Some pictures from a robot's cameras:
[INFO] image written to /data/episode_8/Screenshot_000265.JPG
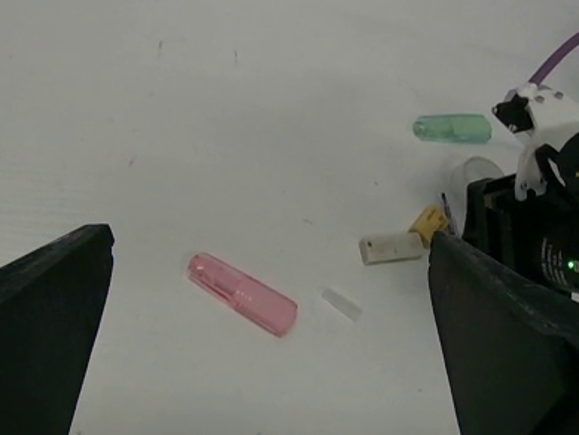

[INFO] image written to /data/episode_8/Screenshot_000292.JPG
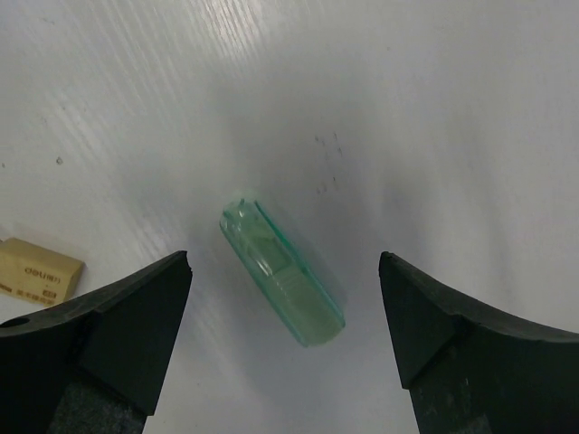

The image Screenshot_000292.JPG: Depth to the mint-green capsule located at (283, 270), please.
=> 16.2 centimetres
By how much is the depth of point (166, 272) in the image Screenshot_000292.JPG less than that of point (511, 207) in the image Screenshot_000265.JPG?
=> 26.5 centimetres
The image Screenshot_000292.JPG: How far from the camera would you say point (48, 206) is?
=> 15.2 centimetres
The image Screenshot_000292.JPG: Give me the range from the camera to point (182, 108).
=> 14.2 centimetres
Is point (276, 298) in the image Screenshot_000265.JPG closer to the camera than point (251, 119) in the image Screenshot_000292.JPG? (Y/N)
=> N
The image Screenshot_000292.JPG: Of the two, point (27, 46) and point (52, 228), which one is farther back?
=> point (52, 228)
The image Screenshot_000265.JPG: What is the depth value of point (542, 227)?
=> 38.3 centimetres
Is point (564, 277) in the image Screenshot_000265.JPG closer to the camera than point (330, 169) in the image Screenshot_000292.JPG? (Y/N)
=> N
